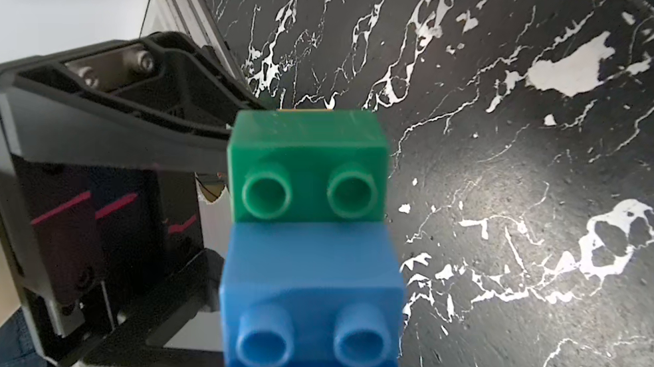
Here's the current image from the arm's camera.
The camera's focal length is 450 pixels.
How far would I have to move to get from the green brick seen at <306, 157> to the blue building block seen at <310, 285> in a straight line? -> 2.2 cm
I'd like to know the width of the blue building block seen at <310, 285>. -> 3.1 cm
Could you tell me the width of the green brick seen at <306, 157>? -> 3.0 cm
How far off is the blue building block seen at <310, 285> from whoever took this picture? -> 7.4 cm
